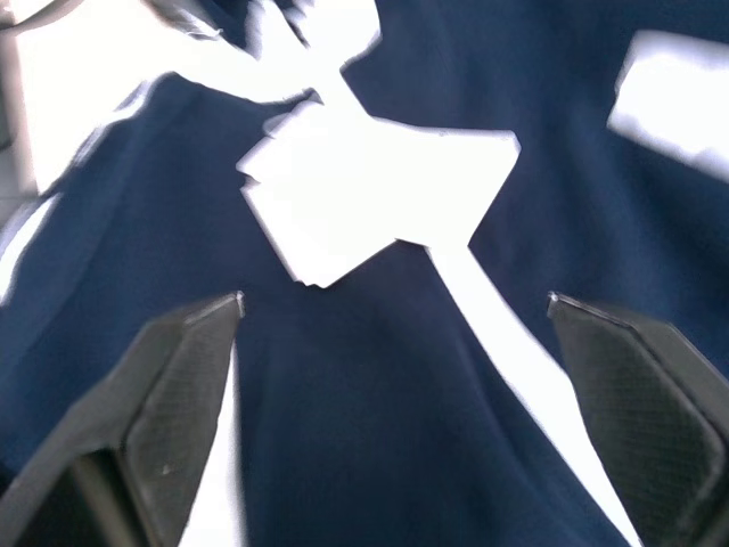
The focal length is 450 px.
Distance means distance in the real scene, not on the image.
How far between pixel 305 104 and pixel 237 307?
0.15m

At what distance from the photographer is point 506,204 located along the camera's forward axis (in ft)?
0.53

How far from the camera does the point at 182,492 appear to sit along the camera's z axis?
0.07 meters

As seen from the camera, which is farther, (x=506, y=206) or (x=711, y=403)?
(x=506, y=206)

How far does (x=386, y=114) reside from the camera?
200mm

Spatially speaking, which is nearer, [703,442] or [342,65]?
[703,442]

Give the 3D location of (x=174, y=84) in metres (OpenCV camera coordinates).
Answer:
(-0.104, -0.106, 0.252)

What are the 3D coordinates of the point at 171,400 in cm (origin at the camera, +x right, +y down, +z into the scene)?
(-2.8, 1.9, 6.6)

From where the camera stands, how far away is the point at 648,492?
6.8cm

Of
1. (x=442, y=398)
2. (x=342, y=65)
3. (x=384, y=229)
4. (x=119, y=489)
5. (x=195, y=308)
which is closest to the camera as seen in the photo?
(x=119, y=489)

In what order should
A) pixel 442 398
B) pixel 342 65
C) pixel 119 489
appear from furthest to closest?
1. pixel 342 65
2. pixel 442 398
3. pixel 119 489

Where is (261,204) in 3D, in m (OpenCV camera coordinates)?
(-0.042, -0.030, 0.194)

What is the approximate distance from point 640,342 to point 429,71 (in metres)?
0.17

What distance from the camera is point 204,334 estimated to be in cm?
8.1

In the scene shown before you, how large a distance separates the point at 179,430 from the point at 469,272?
0.11m

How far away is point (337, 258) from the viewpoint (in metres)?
0.17

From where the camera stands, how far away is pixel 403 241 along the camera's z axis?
16.7 cm

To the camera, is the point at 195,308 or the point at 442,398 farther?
the point at 442,398

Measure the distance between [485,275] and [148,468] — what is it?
11.9 cm

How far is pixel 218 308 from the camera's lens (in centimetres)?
9.1

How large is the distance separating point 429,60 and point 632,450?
7.27 inches

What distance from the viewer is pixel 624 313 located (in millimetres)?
82

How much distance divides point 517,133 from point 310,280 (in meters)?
0.10
